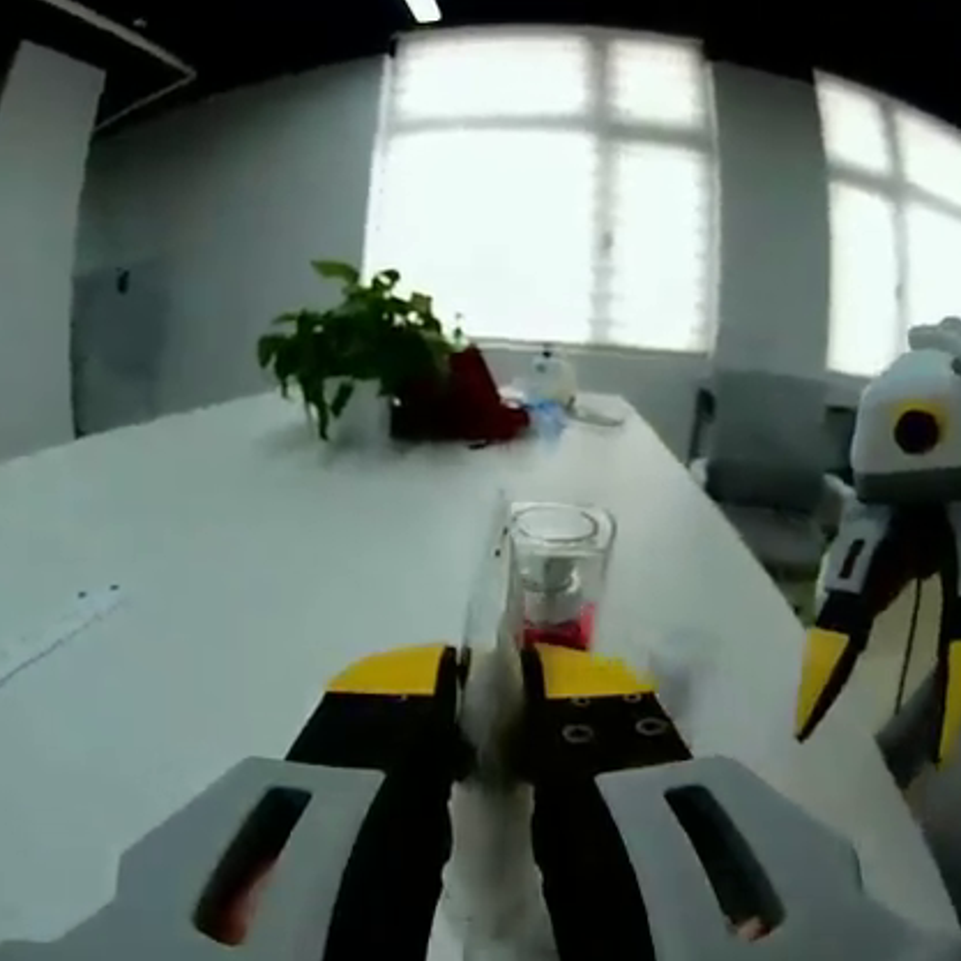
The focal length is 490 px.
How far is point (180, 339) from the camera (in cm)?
253.1
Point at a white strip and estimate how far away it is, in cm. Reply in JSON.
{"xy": [84, 609], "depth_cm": 28.5}
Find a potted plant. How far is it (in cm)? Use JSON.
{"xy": [360, 351], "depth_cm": 82.2}
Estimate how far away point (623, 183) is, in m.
2.19
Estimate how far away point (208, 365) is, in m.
2.54
